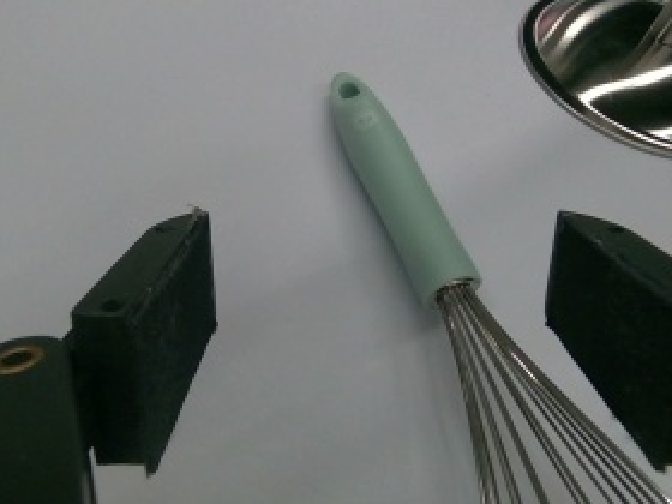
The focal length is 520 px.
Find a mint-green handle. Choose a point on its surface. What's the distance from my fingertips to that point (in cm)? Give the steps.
Where the fingertips would meet: pixel (371, 250), depth ~ 11.4 cm
Mint-green handle: pixel (433, 255), depth ~ 18.1 cm
Ahead = object depth - fingertip depth = 18.1 - 11.4 = 6.7 cm
Right of the fingertips ~ 2.7 cm
Down from the fingertips ~ 0.6 cm
Distance = sqrt(ahead**2 + right**2 + down**2) = sqrt(6.7**2 + 2.7**2 + 0.6**2) = 7.2 cm
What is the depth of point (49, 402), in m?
0.06
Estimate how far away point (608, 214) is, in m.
0.24
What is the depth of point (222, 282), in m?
0.20
